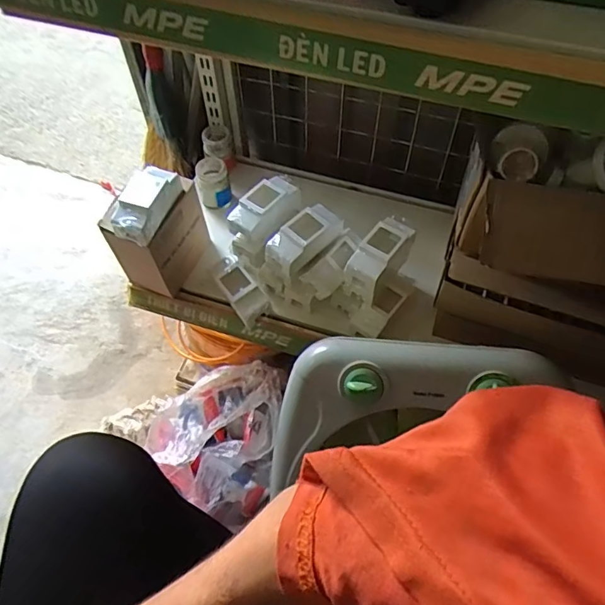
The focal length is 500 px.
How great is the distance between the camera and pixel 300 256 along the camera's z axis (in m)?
0.636

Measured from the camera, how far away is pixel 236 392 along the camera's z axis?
0.725m

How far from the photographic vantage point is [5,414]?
1.105 metres

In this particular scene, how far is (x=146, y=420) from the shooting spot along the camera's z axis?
949 mm

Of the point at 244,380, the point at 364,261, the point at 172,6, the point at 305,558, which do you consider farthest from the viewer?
the point at 244,380

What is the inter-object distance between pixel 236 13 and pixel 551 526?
374 millimetres

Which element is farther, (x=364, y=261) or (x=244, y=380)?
(x=244, y=380)

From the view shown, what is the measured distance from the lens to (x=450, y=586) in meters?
0.152

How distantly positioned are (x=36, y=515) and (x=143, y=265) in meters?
0.360

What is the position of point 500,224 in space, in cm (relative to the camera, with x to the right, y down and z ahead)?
(18.5, -7.3, 46.9)

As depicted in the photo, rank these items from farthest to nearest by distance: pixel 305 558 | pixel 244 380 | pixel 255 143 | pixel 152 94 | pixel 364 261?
pixel 255 143 > pixel 152 94 > pixel 244 380 > pixel 364 261 > pixel 305 558

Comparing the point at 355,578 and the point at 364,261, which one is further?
the point at 364,261

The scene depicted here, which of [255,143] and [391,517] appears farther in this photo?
[255,143]

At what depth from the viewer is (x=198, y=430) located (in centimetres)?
68.3

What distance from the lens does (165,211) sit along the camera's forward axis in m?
0.644

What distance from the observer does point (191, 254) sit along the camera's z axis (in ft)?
2.457

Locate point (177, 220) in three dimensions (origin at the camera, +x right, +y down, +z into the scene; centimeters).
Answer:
(-16.8, -11.1, 67.5)

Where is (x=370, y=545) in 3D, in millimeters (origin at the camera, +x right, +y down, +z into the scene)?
(24, 84, 173)

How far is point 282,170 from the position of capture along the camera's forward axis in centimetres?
85.4

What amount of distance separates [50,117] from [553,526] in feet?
6.839

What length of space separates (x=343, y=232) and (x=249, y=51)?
0.335 metres

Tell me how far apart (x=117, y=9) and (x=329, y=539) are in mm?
419

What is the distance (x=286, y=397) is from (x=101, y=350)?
72.9 centimetres
